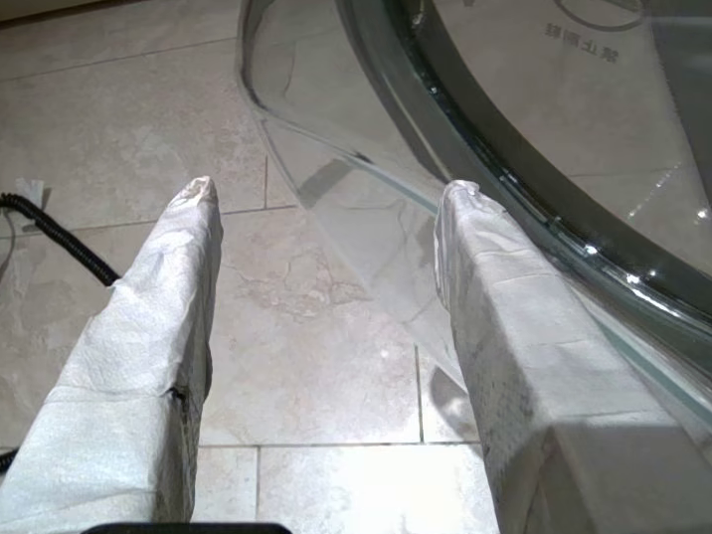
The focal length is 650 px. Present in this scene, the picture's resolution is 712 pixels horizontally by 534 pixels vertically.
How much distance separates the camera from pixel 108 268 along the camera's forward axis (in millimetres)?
994

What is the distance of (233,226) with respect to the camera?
988mm

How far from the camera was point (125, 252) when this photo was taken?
101.0 centimetres

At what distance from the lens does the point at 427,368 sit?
0.84 metres

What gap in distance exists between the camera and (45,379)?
949mm
